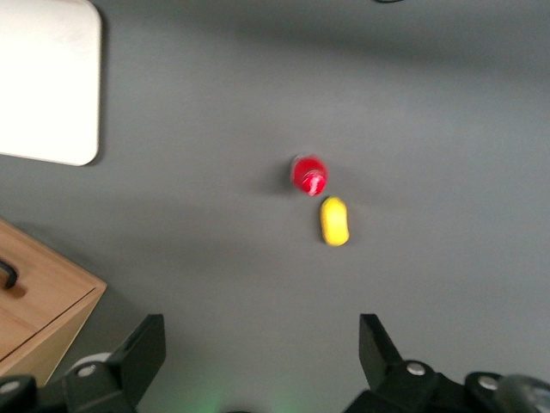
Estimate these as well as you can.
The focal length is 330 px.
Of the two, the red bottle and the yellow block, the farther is the yellow block.
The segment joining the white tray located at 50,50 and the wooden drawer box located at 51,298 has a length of 40.3 centimetres.
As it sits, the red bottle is 17.4 centimetres tall.
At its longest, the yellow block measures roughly 8.4 centimetres.
